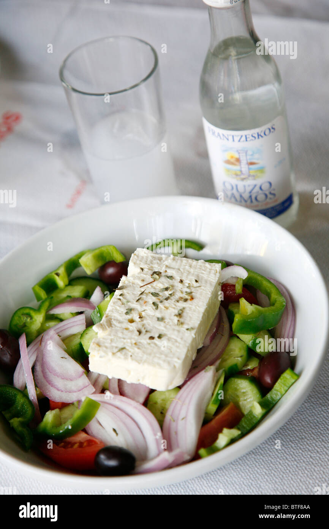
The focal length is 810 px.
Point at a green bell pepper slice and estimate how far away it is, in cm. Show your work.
Pixel: (257, 313)
Opposite edges: (249, 333), (269, 280)
Span in pixels = sqrt((269 - 249)^2 + (333 - 280)^2) = 57 px
Actual span: about 3.2 cm
Depth = focal length * actual span / span in pixels = 810 * 3.2 / 57 = 45.5 cm
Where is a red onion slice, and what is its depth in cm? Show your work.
Pixel: (29, 376)
Opposite edges: (20, 336), (38, 421)
Span in pixels = sqrt((38 - 20)^2 + (421 - 336)^2) = 87 px
Actual span: about 5.0 cm
Depth = focal length * actual span / span in pixels = 810 * 5.0 / 87 = 46.6 cm
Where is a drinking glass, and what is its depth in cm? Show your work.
Pixel: (120, 117)
Opposite edges: (101, 39), (139, 196)
Span in pixels = sqrt((139 - 101)^2 + (196 - 39)^2) = 162 px
Actual span: about 11.6 cm
Depth = focal length * actual span / span in pixels = 810 * 11.6 / 162 = 58.0 cm
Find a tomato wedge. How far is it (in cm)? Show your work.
Pixel: (73, 451)
Opposite edges: (41, 451), (103, 446)
Span in pixels = sqrt((103 - 41)^2 + (451 - 446)^2) = 62 px
Actual span: about 3.3 cm
Depth = focal length * actual span / span in pixels = 810 * 3.3 / 62 = 43.1 cm
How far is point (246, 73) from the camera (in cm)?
52.7
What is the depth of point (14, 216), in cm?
64.3
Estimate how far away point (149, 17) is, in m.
0.751
